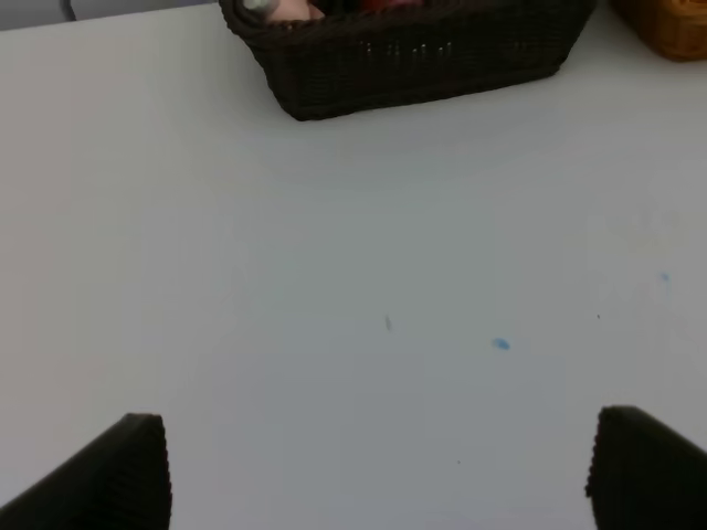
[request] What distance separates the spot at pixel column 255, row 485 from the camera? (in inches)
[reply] 14.5 inches.
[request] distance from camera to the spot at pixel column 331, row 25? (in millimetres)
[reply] 450 millimetres.
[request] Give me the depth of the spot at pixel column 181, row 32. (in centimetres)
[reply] 60.7 centimetres.
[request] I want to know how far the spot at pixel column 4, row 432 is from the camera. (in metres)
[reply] 0.388 metres.
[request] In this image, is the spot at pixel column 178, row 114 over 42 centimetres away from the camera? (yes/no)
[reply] Yes.
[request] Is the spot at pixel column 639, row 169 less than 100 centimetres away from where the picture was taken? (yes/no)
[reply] Yes.
